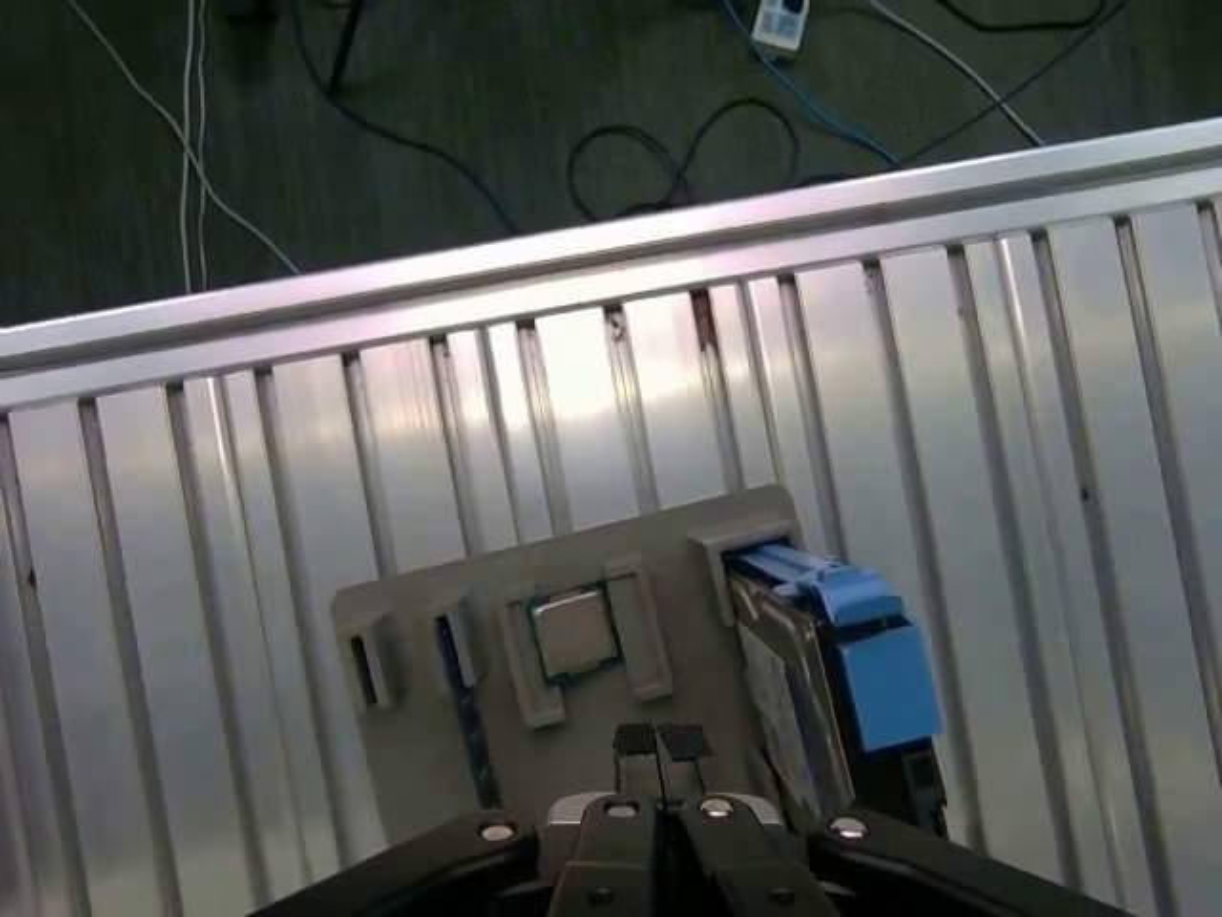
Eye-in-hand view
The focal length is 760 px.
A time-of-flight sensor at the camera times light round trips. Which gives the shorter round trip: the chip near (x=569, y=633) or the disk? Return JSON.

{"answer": "the disk"}

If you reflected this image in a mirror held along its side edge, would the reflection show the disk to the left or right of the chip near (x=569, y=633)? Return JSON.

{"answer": "left"}

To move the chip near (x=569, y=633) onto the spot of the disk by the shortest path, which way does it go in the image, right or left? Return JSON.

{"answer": "right"}

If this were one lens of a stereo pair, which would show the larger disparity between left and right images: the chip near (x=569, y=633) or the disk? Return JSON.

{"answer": "the disk"}

